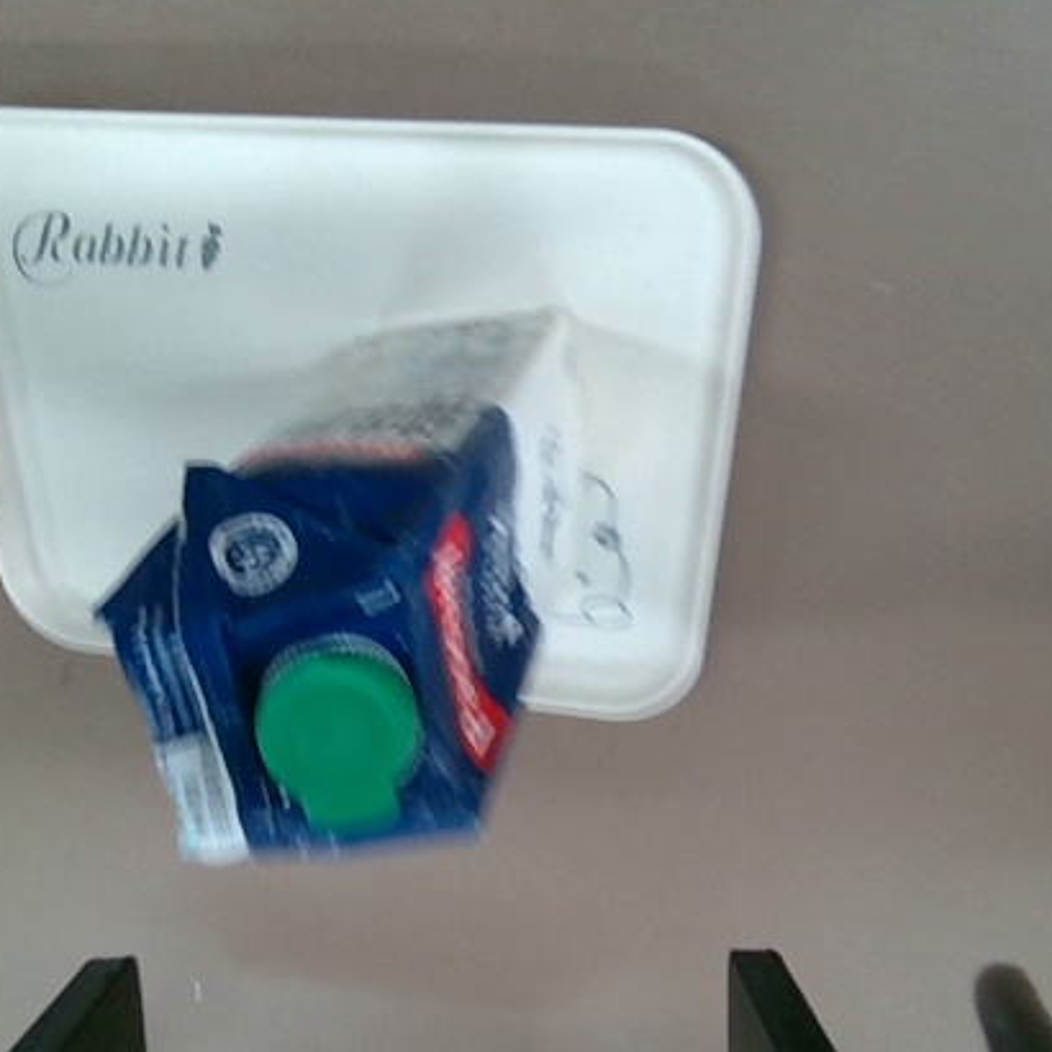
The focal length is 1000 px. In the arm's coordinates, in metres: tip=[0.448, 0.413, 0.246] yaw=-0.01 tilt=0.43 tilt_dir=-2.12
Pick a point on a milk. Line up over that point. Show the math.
Milk: at (339, 670)
Spot straight below the gripper: (608, 475)
Offset right in the image ≈ -0.030 m
Offset up in the image ≈ 0.028 m (measured parallel to the ground, though from here the point appears below the landing spot)
Image right, in the arm's axes = (cos(yaw), sin(yaw)) = (cos(-0.01), sin(-0.01)) = (1.000, -0.010)
Image up, in the arm's axes = (-sin(yaw), cos(yaw)) = (0.010, 1.000)
Move = offset right × image right + offset up × image up = -0.030 × (1.000, -0.010) + 0.028 × (0.010, 1.000) = (-0.030, 0.028) m
Target = tip + move = (0.448, 0.413) + (-0.030, 0.028) = (0.418, 0.441) m
Length of the move = √((-0.030)² + 0.028²) = 0.041 m
Lined up already (within 0.02 m)? 0.041 ≥ 0.02, so no
